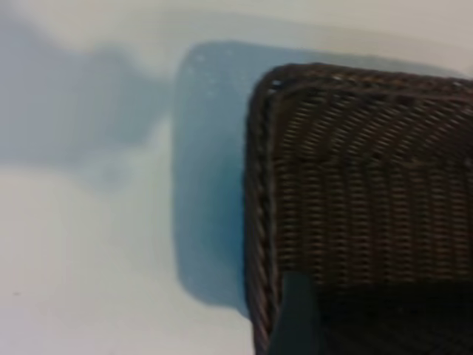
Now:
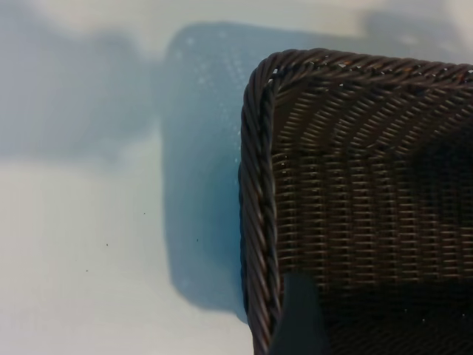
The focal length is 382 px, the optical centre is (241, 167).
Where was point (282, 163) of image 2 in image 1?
[283, 169]
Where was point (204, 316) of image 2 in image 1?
[208, 311]
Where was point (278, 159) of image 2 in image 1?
[279, 165]
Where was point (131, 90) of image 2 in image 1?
[143, 99]
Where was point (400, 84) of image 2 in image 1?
[392, 95]
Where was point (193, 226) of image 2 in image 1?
[199, 226]
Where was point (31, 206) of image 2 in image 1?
[50, 204]
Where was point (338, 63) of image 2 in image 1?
[333, 75]
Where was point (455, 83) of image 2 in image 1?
[444, 94]
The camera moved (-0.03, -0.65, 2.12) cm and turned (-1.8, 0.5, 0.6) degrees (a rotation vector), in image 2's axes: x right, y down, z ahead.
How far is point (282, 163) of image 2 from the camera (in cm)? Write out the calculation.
Match in image 1: (283, 169)
Lens distortion: small
Corrected for the turn = (283, 169) rotated by (1.8, -0.5, -0.6) degrees = (280, 157)
Disparity in y = 157 - 163 = -6 px, too small to triangulate
Estimated depth: about 30.4 cm
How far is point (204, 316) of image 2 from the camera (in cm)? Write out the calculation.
Match in image 1: (208, 311)
Lens distortion: small
Corrected for the turn = (208, 311) rotated by (1.8, -0.5, -0.6) degrees = (206, 298)
Disparity in y = 298 - 316 = -18 px
Pixels from centre = 298 - 167 = 131 px
Depth = (focal length * move down - pixels from centre * move ahead) / disparity = (382 * (-0.65) - 131 * 2.12) / (-18) = (-248.3 - 277.72) / (-18) = -526.02 / (-18) = 29.2 cm
